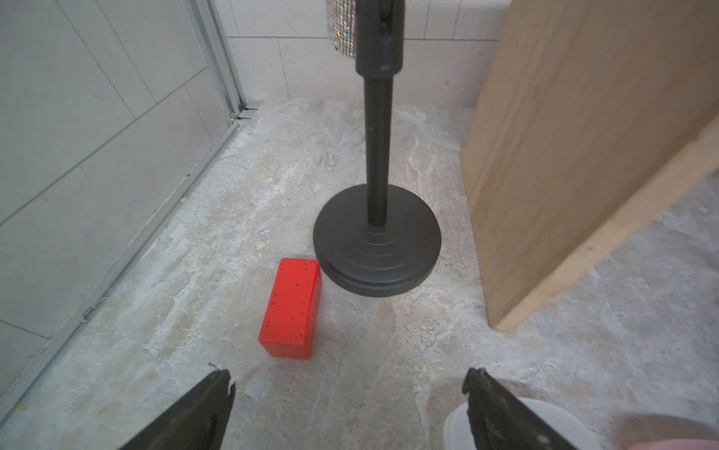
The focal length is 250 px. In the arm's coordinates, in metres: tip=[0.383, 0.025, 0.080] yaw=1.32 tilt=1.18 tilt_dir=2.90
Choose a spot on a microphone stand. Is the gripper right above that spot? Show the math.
Microphone stand: pixel (377, 241)
Where the gripper would land: (353, 412)
Error right in the image ≈ 0.021 m
Error up in the image ≈ 0.107 m
Image right, in the arm's axes = (cos(yaw), sin(yaw)) = (cos(1.32), sin(1.32)) = (0.248, 0.969)
Image up, in the arm's axes = (-sin(yaw), cos(yaw)) = (-0.969, 0.248)
Move = error right · image right + error up · image up = 0.021 · (0.248, 0.969) + 0.107 · (-0.969, 0.248) = (-0.098, 0.047) m
Target = tip + move = (0.383, 0.025) + (-0.098, 0.047) = (0.285, 0.072) m
Length of the move = √((-0.098)² + 0.047²) = 0.109 m
Lined up (within 0.02 m)? 0.109 ≥ 0.02, so no
